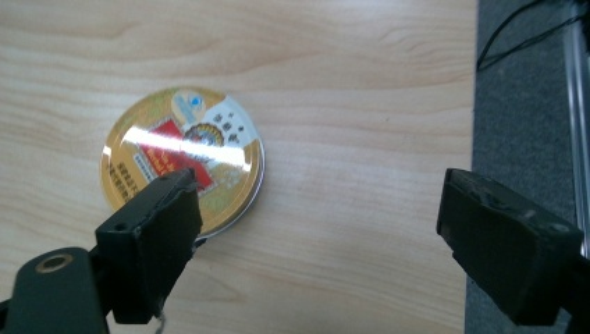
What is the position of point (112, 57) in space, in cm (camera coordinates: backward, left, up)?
(-17.0, 10.4, 6.2)

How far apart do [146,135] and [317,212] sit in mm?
86

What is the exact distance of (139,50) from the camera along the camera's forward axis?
172 mm

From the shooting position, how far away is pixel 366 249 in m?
0.143

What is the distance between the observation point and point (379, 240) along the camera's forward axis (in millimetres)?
144

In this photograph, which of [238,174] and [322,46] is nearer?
[238,174]

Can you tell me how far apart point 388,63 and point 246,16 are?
0.088 m

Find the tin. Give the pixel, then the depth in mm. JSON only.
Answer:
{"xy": [182, 156], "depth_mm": 131}

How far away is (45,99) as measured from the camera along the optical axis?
0.163 metres

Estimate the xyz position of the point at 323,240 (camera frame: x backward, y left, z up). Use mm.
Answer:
(-144, -14, -35)

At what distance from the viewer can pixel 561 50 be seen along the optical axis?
0.901 meters

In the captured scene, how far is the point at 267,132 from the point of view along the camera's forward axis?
0.158 meters

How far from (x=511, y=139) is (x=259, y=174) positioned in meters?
0.930

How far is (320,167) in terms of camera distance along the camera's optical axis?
0.503 feet

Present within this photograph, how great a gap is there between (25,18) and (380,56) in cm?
20.8

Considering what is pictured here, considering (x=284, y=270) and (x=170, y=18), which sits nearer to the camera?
(x=284, y=270)

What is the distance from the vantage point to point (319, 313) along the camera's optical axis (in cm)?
13.5

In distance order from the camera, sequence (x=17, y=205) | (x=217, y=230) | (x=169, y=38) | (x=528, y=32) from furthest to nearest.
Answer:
(x=528, y=32) > (x=169, y=38) > (x=17, y=205) > (x=217, y=230)
